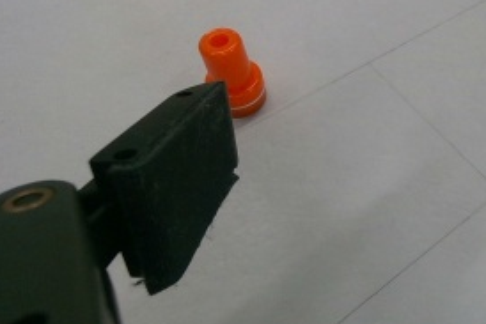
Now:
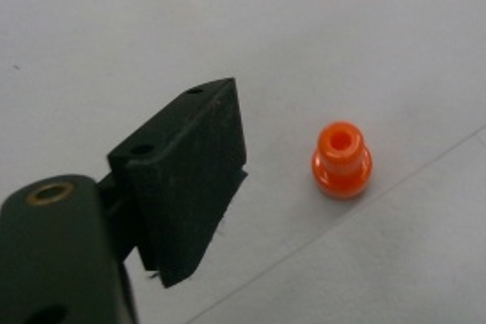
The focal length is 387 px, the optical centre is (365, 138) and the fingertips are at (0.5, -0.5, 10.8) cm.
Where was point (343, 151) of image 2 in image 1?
[221, 47]
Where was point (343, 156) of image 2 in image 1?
[222, 52]
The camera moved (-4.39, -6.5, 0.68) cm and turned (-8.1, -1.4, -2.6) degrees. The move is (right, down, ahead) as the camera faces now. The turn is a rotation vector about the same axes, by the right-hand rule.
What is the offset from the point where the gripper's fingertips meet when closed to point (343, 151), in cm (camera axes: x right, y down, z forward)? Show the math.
Same point in image 1: (221, 47)
Lens distortion: small
Without the rotation = (221, 47) rotated by (8.1, 1.4, 2.6) degrees = (231, -19)
Parallax in y = -19 - 151 = -170 px
Pixels from centre = -19 - 138 = -157 px
Depth = (focal length * move down - pixels from centre * move ahead) / parallax = (387 * (-6.5) - (-157) * 0.68) / (-170) = (-2515.5 - (-106.76)) / (-170) = -2408.74 / (-170) = 14.2 cm
Right of the camera = (x - centre x) * depth / focal length = (343 - 365) * 14.2 / 387 = -0.8 cm
Down from the camera = (y - centre y) * depth / focal length = (151 - 138) * 14.2 / 387 = 0.5 cm
Offset = (right, down, depth) - fingertips = (-0.8, 0.5, 14.2) - (0.5, -0.5, 10.8) = (-1.3, 1.0, 3.4) cm
Between the fingers? no
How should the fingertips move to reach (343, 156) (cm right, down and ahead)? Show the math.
Same point in image 1: (222, 52)
Lens distortion: small
Without the rotation = (222, 52) rotated by (8.1, 1.4, 2.6) degrees = (232, -13)
Parallax in y = -13 - 156 = -169 px
Pixels from centre = -13 - 138 = -151 px
Depth = (focal length * move down - pixels from centre * move ahead) / parallax = (387 * (-6.5) - (-151) * 0.68) / (-169) = (-2515.5 - (-102.68)) / (-169) = -2412.82 / (-169) = 14.3 cm
Right of the camera = (x - centre x) * depth / focal length = (343 - 365) * 14.3 / 387 = -0.8 cm
Down from the camera = (y - centre y) * depth / focal length = (156 - 138) * 14.3 / 387 = 0.7 cm
Offset = (right, down, depth) - fingertips = (-0.8, 0.7, 14.3) - (0.5, -0.5, 10.8) = (-1.3, 1.2, 3.5) cm
Between the fingers? no
